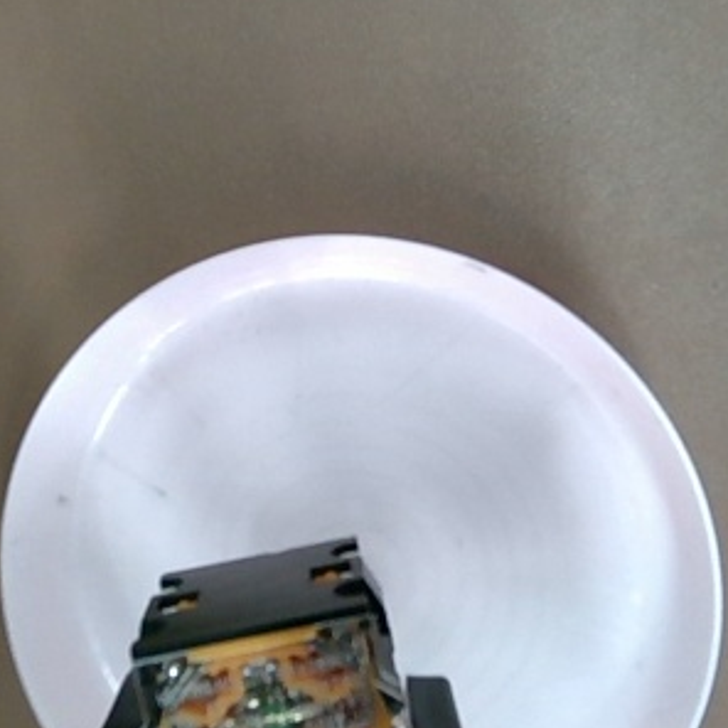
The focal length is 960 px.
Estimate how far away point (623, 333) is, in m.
0.235
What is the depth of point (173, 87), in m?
0.241
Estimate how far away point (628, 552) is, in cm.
23.2
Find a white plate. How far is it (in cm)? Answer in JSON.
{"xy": [301, 392], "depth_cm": 23.9}
